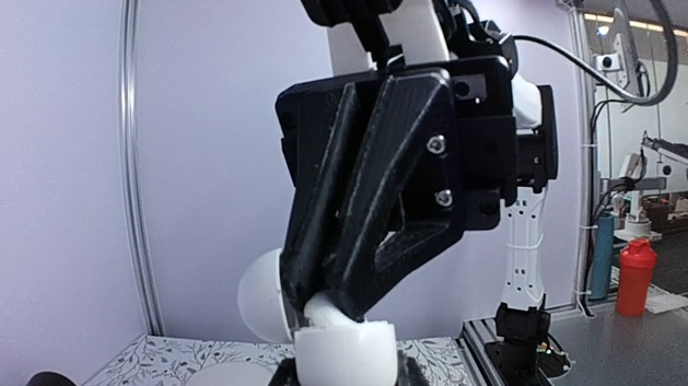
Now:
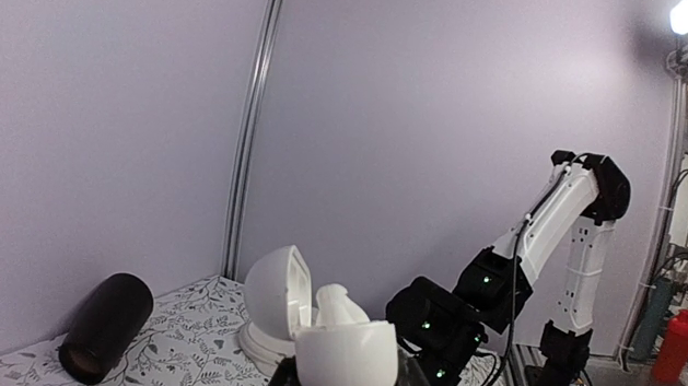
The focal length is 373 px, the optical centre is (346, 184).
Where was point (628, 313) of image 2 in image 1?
[576, 258]
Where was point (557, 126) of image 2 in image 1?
hidden
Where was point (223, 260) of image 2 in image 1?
[146, 317]
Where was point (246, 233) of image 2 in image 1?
[159, 282]
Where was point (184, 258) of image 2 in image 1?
[103, 330]
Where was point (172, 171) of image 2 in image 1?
[59, 244]
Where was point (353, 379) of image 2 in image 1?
moved
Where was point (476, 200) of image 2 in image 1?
hidden
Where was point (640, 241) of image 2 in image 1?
[570, 184]
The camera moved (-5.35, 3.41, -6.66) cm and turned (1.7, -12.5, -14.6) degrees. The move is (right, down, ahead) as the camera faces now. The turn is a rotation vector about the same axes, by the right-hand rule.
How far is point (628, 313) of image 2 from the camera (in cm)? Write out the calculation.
Same point in image 1: (576, 258)
Lens distortion: too large to triangulate
Estimated depth ≈ 67.1 cm
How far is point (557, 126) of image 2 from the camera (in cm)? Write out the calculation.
Same point in image 1: hidden, so can't triangulate
Estimated depth ≈ 72.3 cm
